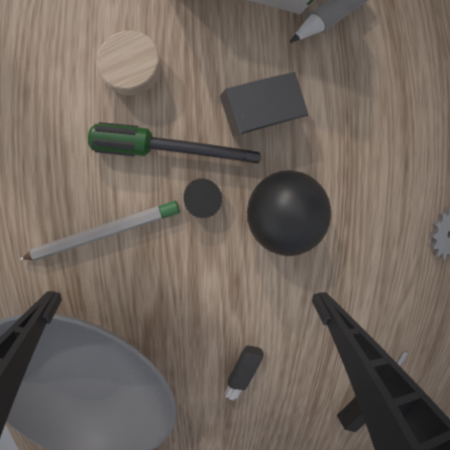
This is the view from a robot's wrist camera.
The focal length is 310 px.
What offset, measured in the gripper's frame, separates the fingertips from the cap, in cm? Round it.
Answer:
Right: 1 centimetre; up: 0 centimetres; forward: 10 centimetres
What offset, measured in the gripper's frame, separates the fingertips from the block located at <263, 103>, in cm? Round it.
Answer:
Right: 5 centimetres; up: 7 centimetres; forward: 10 centimetres
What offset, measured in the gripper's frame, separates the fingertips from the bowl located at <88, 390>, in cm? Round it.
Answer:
Left: 9 centimetres; down: 18 centimetres; forward: 7 centimetres
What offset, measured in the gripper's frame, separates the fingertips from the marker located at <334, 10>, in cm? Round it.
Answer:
Right: 11 centimetres; up: 14 centimetres; forward: 13 centimetres
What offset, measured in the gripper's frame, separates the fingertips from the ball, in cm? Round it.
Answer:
Right: 6 centimetres; up: 1 centimetre; forward: 7 centimetres
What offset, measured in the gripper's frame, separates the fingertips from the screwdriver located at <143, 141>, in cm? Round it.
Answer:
Left: 3 centimetres; up: 4 centimetres; forward: 10 centimetres
